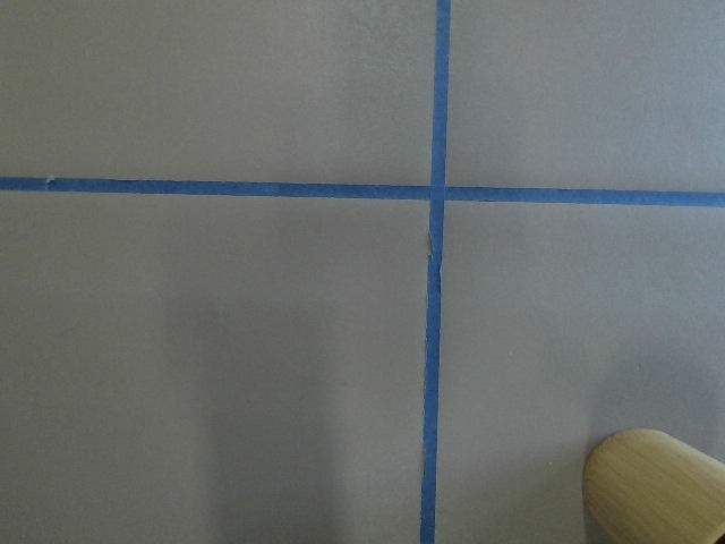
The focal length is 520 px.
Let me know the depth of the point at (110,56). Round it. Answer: Approximately 39 centimeters
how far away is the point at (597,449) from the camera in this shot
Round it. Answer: Approximately 36 centimeters
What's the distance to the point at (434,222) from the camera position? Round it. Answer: Approximately 38 centimeters
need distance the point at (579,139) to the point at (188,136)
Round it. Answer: Approximately 28 centimeters
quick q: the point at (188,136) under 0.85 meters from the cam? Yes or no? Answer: Yes
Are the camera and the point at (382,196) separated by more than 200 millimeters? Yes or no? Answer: Yes
